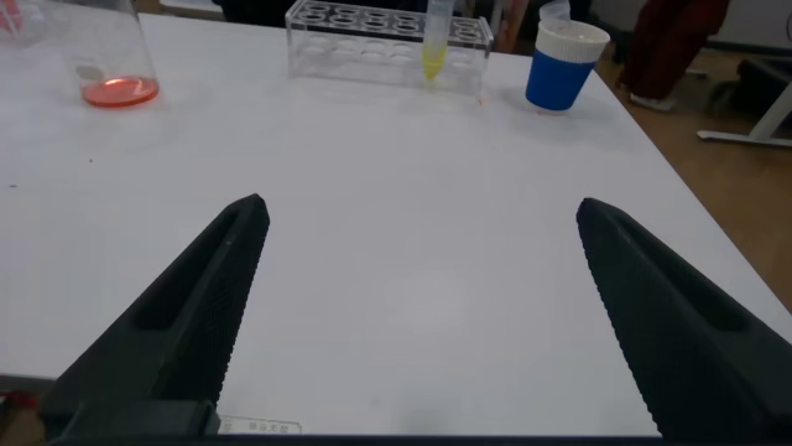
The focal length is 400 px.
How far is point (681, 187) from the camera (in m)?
0.403
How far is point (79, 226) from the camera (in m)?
0.294
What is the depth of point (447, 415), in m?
0.220
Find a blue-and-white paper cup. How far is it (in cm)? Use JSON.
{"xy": [571, 41], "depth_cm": 42.4}
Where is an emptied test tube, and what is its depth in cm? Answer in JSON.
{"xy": [438, 31], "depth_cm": 45.6}
